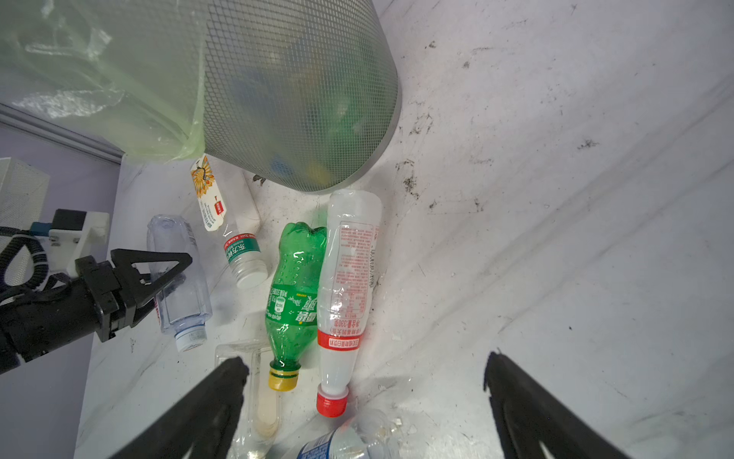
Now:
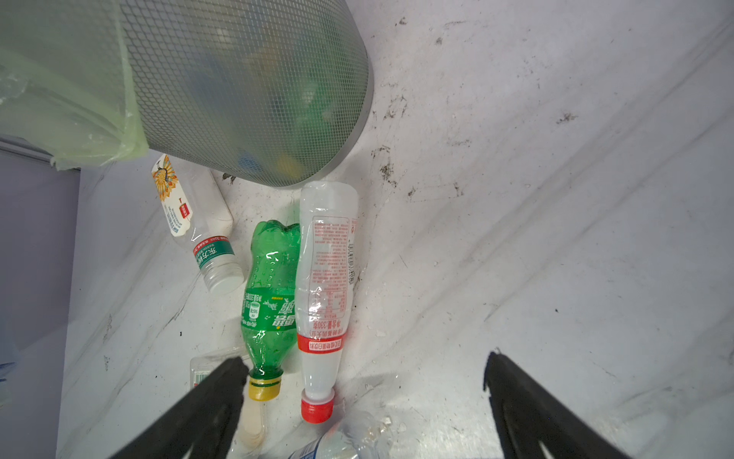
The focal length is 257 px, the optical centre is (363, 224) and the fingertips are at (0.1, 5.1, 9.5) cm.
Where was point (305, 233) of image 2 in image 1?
[332, 236]
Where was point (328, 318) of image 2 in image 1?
[348, 317]
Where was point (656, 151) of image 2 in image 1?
[675, 181]
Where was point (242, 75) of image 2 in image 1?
[286, 90]
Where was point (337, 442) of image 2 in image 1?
[349, 437]
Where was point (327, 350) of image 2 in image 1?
[345, 348]
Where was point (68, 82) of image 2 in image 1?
[154, 94]
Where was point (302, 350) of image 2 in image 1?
[321, 346]
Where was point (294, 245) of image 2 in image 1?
[317, 247]
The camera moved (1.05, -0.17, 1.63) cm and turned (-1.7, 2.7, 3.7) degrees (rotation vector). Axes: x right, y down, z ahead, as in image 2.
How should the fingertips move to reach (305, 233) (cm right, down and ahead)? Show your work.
Match in image 1: (332, 236)
Lens distortion: small
Corrected for the turn = (332, 236) rotated by (1.7, -2.7, -3.7) degrees = (320, 231)
Disparity in x = 320 − 305 = 15 px
Pixels from centre = 320 − 363 = -43 px
Depth = (focal length × move right − pixels from centre × move ahead) ÷ disparity = (257 × 1.05 − (-43) × 1.63) ÷ 15 = (269.85 − (-70.09)) ÷ 15 = 339.94 ÷ 15 = 22.7 cm
Right of the camera = (x − centre x) × depth ÷ focal length = (305 − 363) × 22.7 ÷ 257 = -5.1 cm
Down from the camera = (y − centre y) × depth ÷ focal length = (233 − 224) × 22.7 ÷ 257 = 0.8 cm
Offset = (right, down, depth) − fingertips = (-5.1, 0.8, 22.7) − (0.1, 5.1, 9.5) = (-5.2, -4.3, 13.2) cm
Between the fingers? no
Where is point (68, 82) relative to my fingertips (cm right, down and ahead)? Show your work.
Match in image 1: (154, 94)
Lens distortion: small
Corrected for the turn = (154, 94) rotated by (1.7, -2.7, -3.7) degrees = (121, 94)
Disparity in x = 121 − 68 = 53 px
Pixels from centre = 121 − 363 = -242 px
Depth = (focal length × move right − pixels from centre × move ahead) ÷ disparity = (257 × 1.05 − (-242) × 1.63) ÷ 53 = (269.85 − (-394.46)) ÷ 53 = 664.31 ÷ 53 = 12.5 cm
Right of the camera ≈ -14.4 cm
Down from the camera ≈ -6.4 cm
Offset = (right, down, depth) − fingertips = (-14.4, -6.4, 12.5) − (0.1, 5.1, 9.5) = (-14.5, -11.5, 3.0) cm
Between the fingers? no
